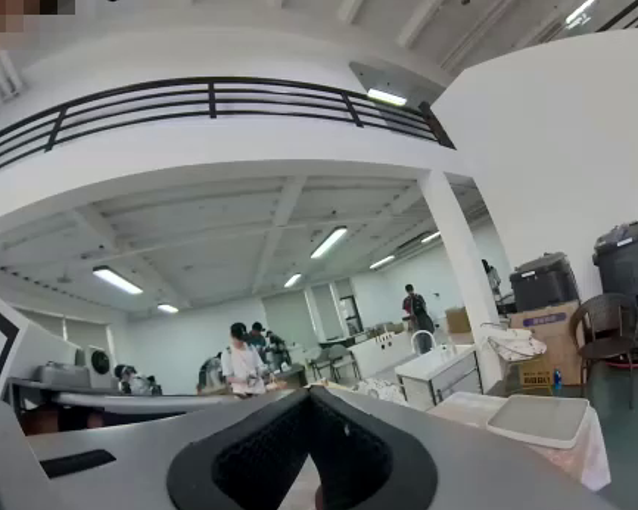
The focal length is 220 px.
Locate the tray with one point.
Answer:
(540,419)

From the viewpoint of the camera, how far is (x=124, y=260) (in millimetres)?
2356

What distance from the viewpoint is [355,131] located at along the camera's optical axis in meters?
1.979

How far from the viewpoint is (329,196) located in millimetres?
2744

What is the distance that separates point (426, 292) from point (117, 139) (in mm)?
6062

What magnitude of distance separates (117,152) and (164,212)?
35.25 inches

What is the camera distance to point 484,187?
2.508m

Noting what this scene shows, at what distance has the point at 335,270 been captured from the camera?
5.315 m

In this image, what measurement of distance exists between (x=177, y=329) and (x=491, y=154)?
6.563 meters

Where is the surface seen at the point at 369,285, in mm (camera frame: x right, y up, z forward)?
(1167, -689, 5077)

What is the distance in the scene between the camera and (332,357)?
4211 mm

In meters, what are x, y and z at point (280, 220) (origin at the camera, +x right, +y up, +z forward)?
(-0.443, 0.408, 2.573)

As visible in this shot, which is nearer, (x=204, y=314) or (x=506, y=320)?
(x=506, y=320)

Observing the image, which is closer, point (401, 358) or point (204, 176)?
point (204, 176)

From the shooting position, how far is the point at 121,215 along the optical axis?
1.710 metres

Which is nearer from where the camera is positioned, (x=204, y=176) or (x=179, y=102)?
(x=204, y=176)

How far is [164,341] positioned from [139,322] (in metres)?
0.789

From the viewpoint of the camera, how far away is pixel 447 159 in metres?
2.489
